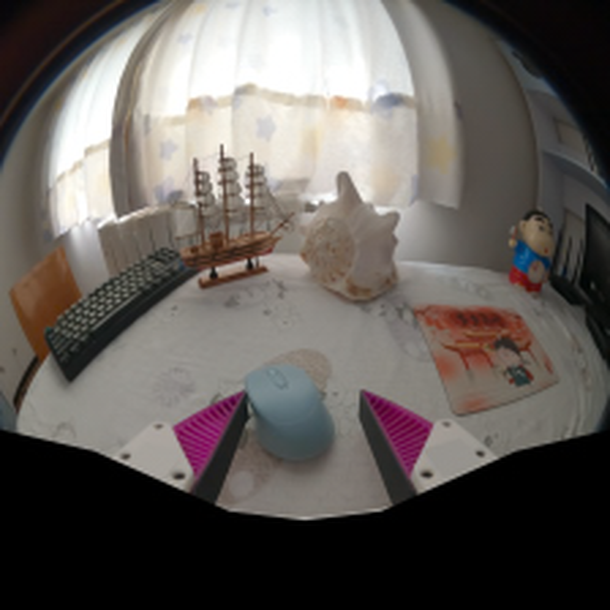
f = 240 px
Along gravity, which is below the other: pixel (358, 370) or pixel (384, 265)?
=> Pixel (358, 370)
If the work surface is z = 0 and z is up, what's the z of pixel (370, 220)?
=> 117 millimetres
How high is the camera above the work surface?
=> 193 millimetres
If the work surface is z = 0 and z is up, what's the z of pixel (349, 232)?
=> 95 millimetres
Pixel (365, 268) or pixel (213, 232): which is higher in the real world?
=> Pixel (213, 232)
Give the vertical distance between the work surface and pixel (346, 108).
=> 364 millimetres
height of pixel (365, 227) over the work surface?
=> 106 millimetres
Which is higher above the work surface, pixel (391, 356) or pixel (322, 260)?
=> Pixel (322, 260)
